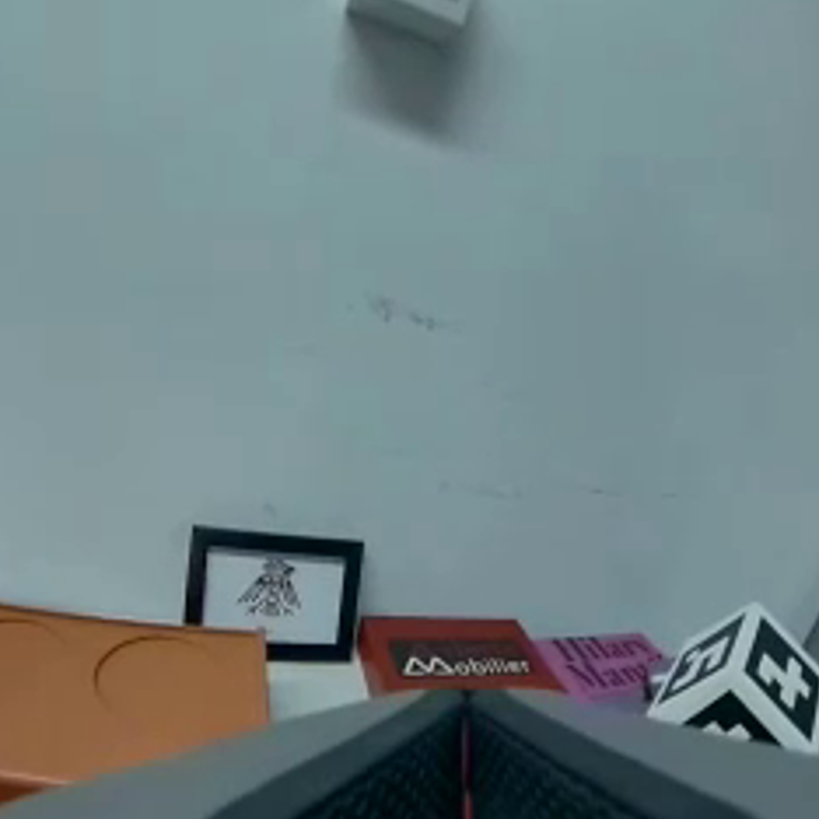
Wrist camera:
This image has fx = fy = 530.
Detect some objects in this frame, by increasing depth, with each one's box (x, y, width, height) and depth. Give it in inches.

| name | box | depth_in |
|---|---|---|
| black picture frame | [182, 525, 182, 137] | 16.9 |
| red box | [357, 616, 207, 80] | 17.6 |
| purple box | [536, 634, 129, 73] | 19.7 |

